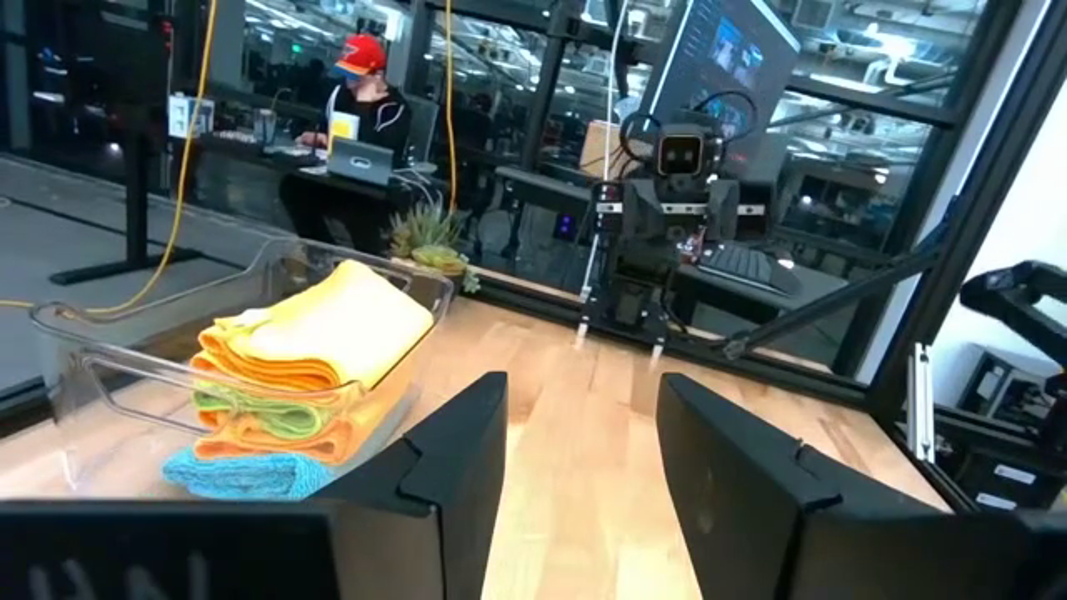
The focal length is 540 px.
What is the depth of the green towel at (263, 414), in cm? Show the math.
Actual size ≈ 7.3 cm
Edge pixels: (194, 398), (321, 428)
Size in the image = √((321 - 194)² + (428 - 398)²) = 130 px
Distance = focal length × actual size / size in the image = 540 × 7.3 / 130 = 30.3 cm
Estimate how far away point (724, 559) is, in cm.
7.7
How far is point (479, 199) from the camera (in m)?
2.96
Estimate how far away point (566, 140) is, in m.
2.51
